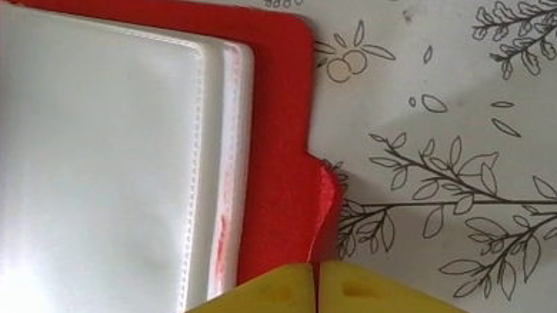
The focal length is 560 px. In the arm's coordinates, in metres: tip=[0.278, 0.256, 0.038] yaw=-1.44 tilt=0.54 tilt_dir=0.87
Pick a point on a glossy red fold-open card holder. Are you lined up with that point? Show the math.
Glossy red fold-open card holder: at (283, 109)
Going straight down, the gripper lands at: (359, 242)
Error right in the picture ≈ -0.015 m
Error up in the picture ≈ 0.028 m
Picture right, in the arm's axes = (cos(yaw), sin(yaw)) = (cos(-1.44), sin(-1.44)) = (0.130, -0.991)
Picture up, in the arm's axes = (-sin(yaw), cos(yaw)) = (0.991, 0.130)
Move = error right * picture right + error up * picture up = -0.015 * (0.130, -0.991) + 0.028 * (0.991, 0.130) = (0.026, 0.019) m
Goal = tip + move = (0.278, 0.256) + (0.026, 0.019) = (0.304, 0.275) m
Distance to move = sqrt(0.026^2 + 0.019^2) = 0.032 m
Lined up (within 0.02 m)? 0.032 >= 0.02, so no
